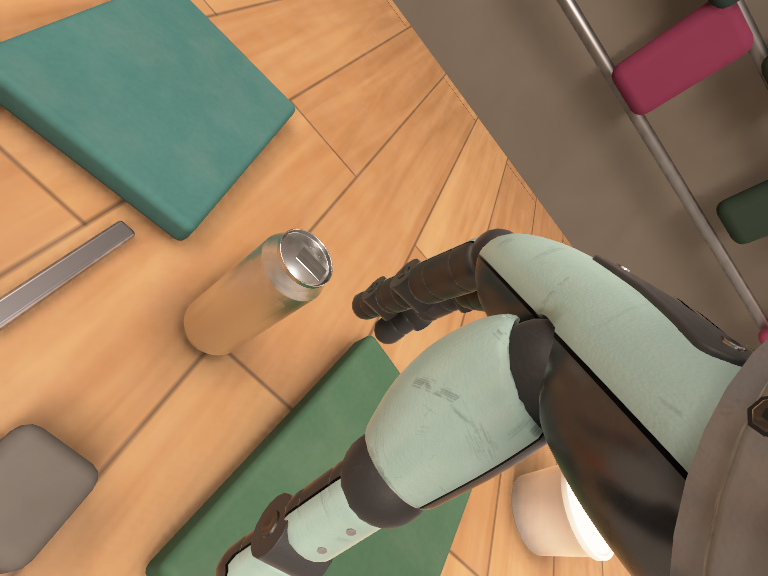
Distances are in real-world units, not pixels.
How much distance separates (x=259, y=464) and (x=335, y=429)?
8.5 centimetres

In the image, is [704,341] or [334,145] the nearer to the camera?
[704,341]

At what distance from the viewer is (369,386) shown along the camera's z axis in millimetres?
489

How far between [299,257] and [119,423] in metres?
0.180

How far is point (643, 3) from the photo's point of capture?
1609 mm

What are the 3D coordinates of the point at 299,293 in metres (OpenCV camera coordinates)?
(-0.059, 0.004, 0.327)

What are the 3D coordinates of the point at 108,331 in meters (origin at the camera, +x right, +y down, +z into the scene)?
(-0.214, 0.034, 0.361)

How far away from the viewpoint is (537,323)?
80 mm

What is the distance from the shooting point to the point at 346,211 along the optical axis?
25.49 inches

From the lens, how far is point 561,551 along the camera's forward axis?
1.958 ft

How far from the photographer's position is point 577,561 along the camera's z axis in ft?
2.291

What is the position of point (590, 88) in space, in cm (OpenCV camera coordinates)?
(80.2, -77.5, 180.8)

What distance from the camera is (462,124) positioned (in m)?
1.133

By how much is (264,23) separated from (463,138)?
54.5 cm

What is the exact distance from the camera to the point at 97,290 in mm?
368

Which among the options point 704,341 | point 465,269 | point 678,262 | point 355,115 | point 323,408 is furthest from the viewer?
point 678,262

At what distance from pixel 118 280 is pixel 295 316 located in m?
0.175

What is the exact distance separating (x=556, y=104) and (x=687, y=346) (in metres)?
2.071

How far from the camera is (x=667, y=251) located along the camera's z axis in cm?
208.9

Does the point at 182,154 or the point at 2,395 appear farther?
the point at 182,154

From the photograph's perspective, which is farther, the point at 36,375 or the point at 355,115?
the point at 355,115

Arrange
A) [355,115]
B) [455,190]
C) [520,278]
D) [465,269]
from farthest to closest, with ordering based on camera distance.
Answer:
1. [455,190]
2. [355,115]
3. [465,269]
4. [520,278]

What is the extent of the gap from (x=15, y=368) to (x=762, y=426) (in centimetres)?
39.0
